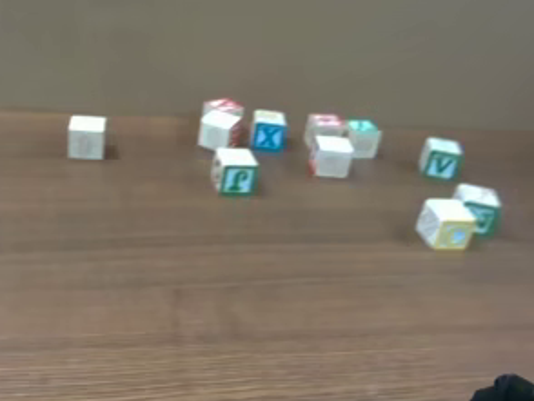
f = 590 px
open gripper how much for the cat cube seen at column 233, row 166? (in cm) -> ~3.8 cm
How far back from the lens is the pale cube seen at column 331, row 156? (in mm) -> ~544 mm
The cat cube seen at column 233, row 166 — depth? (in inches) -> ~19.3 in
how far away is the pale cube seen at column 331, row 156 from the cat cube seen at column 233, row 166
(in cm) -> ~10.8 cm
